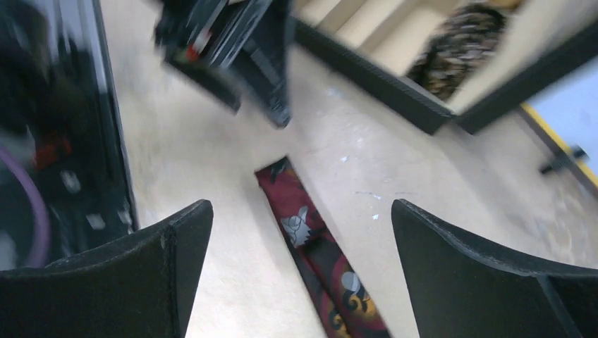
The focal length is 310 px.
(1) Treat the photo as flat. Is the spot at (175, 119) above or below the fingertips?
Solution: Above
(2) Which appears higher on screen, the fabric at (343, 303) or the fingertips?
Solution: The fingertips
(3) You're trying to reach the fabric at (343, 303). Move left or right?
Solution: Right
